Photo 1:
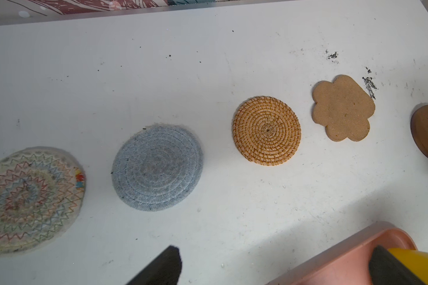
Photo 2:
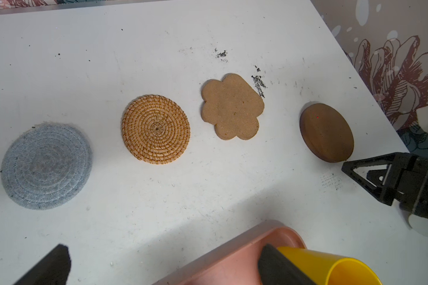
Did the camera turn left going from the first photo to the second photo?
no

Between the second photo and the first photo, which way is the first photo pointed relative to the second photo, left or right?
left

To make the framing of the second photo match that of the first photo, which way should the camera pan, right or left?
left

